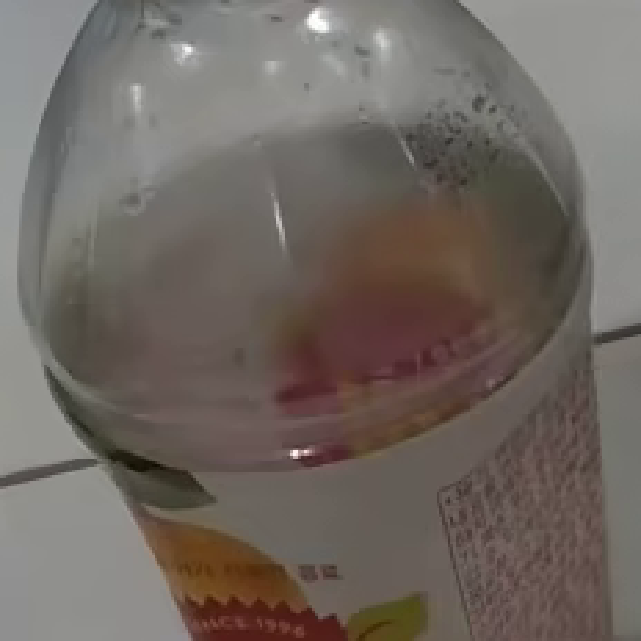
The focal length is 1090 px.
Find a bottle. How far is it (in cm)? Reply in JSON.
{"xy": [324, 291], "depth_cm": 10.3}
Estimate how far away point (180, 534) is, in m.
0.122
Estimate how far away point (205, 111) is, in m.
0.102
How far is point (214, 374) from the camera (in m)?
0.105
